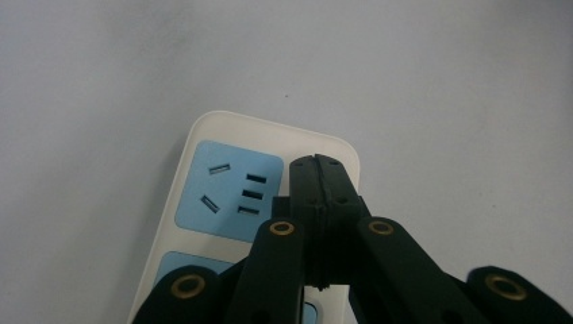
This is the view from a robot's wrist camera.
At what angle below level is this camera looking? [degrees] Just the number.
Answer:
70
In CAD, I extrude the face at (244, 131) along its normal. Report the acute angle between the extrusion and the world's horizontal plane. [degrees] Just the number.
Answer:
89
